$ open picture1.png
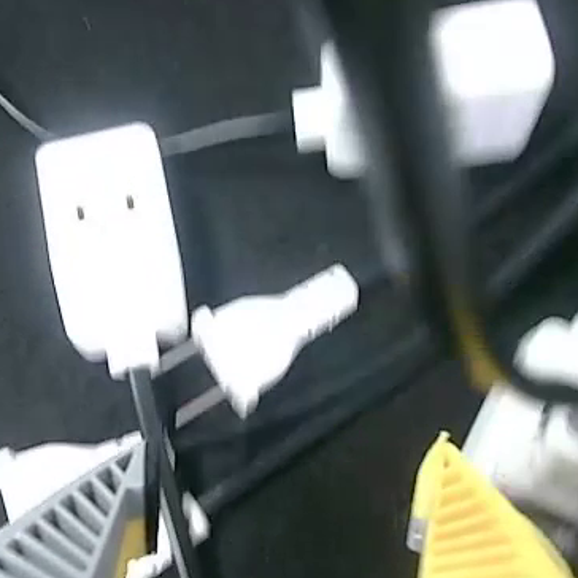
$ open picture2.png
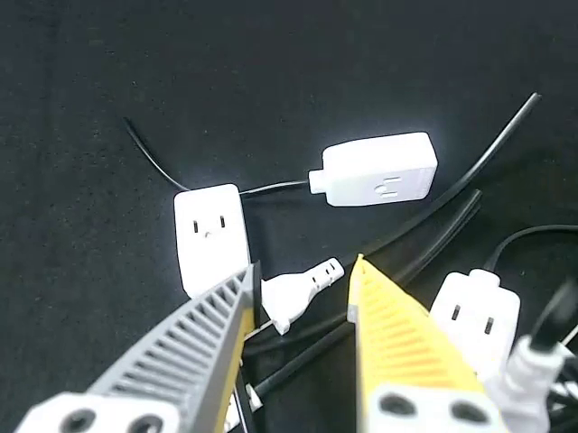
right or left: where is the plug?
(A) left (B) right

B

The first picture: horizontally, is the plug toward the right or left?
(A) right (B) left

B

